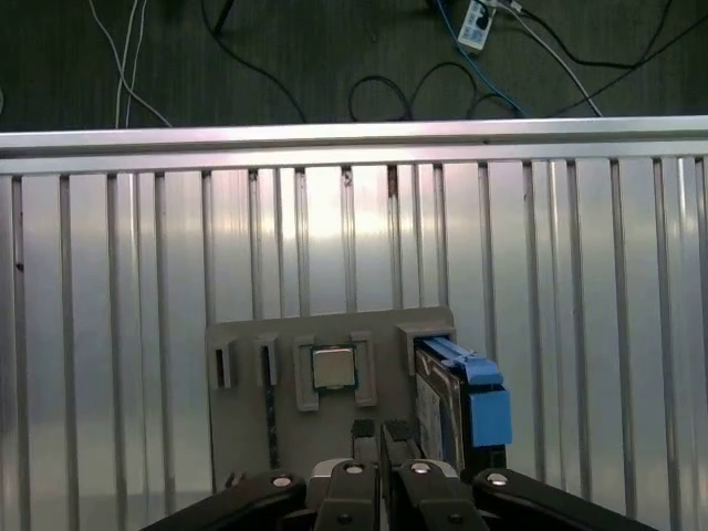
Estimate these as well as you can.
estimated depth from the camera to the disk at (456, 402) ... 0.23 meters
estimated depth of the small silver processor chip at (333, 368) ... 0.35 meters
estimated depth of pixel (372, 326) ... 0.37 meters
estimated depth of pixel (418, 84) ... 1.24 meters
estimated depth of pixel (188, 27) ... 1.22 meters
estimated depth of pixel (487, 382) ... 0.21 meters
